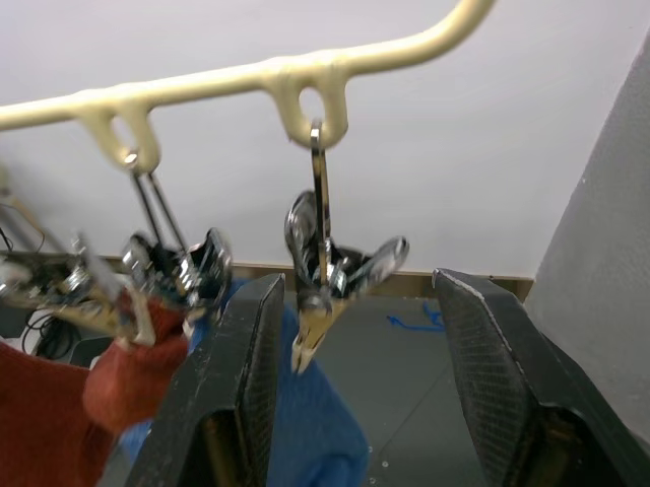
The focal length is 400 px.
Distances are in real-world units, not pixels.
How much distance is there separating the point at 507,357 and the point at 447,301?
0.031 m

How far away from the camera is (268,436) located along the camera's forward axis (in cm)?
7.2

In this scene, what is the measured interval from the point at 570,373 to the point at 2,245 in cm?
145.3

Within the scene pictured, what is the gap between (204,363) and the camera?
6.6cm

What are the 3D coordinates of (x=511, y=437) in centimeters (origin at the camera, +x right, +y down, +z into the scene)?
(3.1, 3.3, 6.6)

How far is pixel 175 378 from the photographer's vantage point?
6.5 cm

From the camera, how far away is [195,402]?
6.0 centimetres

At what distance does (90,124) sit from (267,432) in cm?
12.7

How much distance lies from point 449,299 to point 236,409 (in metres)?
0.057

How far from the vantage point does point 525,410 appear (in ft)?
0.204

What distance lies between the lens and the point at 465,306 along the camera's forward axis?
0.086m

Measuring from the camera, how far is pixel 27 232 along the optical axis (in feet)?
3.603

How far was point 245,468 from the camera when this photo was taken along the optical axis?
63mm

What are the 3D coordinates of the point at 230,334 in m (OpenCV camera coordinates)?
(-0.017, 0.017, 0.072)

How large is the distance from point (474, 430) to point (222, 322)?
0.056 meters

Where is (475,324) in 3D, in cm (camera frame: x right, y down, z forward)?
(3.0, 1.7, 8.0)

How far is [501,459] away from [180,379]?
0.057 meters

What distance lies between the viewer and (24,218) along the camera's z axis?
106.0 centimetres
